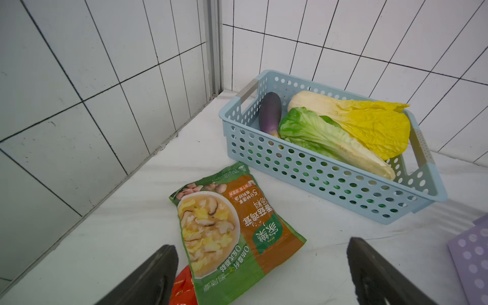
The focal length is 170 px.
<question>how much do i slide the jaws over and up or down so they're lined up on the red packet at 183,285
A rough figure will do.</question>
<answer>Left by 7 cm, then down by 9 cm.</answer>
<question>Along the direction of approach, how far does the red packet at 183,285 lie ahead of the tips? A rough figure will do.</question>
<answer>3 cm.</answer>
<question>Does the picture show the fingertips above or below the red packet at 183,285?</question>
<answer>Above.</answer>
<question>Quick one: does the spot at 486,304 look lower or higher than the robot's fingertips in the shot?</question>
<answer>Lower.</answer>
